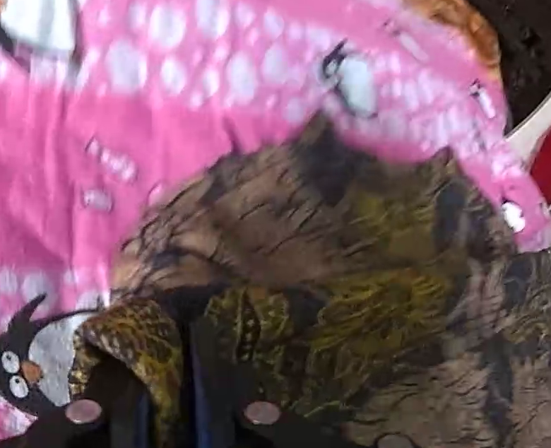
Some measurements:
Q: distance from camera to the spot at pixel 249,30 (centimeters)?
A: 20.5
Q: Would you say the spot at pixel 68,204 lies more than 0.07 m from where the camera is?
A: Yes
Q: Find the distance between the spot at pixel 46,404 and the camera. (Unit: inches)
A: 4.4
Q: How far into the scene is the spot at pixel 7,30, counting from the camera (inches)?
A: 5.1
